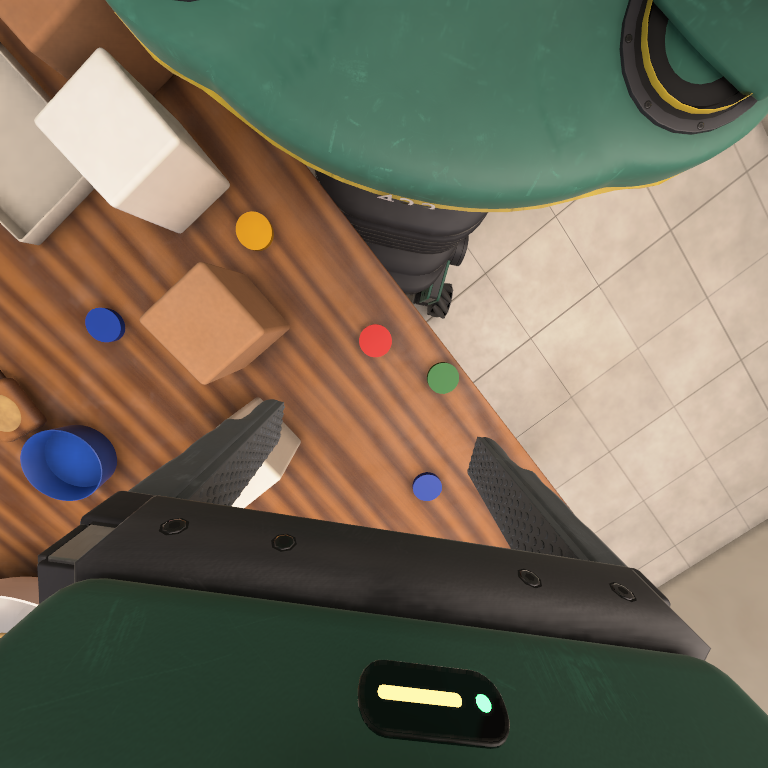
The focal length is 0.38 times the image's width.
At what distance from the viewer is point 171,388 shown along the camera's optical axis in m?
0.441

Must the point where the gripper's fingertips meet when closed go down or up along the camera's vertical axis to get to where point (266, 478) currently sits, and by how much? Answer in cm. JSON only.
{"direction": "down", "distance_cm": 7.5}

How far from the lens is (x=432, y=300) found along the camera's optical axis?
986mm

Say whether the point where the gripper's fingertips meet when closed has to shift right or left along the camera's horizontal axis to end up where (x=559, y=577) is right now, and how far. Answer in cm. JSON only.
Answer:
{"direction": "right", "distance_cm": 4.0}

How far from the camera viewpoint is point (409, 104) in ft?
0.808

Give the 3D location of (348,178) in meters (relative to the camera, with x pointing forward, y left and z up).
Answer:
(0.285, 0.032, 0.184)

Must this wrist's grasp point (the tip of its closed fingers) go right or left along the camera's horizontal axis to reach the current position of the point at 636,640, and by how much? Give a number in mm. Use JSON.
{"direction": "right", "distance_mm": 48}

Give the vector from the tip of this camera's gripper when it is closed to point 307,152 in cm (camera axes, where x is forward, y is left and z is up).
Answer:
(8.4, 6.1, 22.6)

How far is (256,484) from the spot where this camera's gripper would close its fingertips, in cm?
23.9

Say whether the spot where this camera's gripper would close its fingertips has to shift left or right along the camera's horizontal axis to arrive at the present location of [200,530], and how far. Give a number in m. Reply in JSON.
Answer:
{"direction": "left", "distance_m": 0.032}

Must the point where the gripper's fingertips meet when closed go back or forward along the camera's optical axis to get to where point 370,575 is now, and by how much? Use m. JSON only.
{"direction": "back", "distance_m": 0.125}

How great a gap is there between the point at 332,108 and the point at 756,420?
1.929 meters

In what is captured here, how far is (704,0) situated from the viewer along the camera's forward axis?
215 millimetres

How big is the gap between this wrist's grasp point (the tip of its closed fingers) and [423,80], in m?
0.272

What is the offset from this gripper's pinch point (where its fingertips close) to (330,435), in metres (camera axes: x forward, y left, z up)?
(0.281, 0.075, -0.044)

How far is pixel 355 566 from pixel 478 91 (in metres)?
0.329

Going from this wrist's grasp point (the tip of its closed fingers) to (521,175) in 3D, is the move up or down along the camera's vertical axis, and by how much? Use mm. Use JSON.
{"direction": "up", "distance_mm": 204}

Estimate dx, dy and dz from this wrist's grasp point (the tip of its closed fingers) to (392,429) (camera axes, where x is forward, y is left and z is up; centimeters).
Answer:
(28.2, -1.5, -3.5)

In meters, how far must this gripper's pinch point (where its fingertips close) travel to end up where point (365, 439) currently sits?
0.290

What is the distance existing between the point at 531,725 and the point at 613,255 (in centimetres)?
145.6
